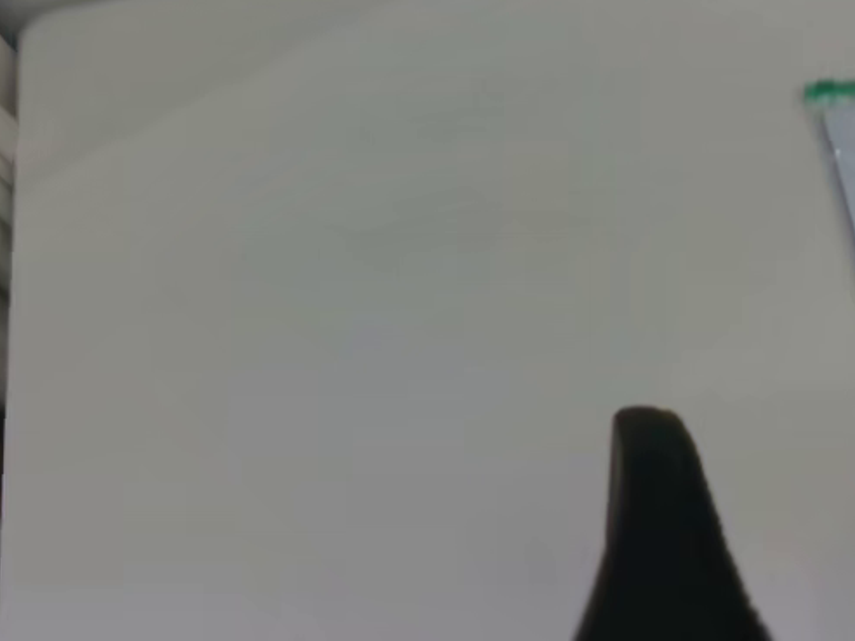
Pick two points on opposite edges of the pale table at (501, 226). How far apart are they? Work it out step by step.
Physical size ~ 56.0 cm
Opposite edges: (16, 226), (847, 226)
Apparent size = 847 - 16 = 831 px
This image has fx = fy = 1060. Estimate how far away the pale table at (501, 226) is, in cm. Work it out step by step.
Distance = focal length * physical size / apparent size = 1060 * 56.0 / 831 = 71.4 cm
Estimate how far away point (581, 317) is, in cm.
67.2
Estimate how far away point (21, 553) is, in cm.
64.8
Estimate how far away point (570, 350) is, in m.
0.663
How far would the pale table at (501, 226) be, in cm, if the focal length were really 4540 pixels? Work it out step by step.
Distance = focal length * physical size / apparent size = 4540 * 56.0 / 831 = 305.9 cm
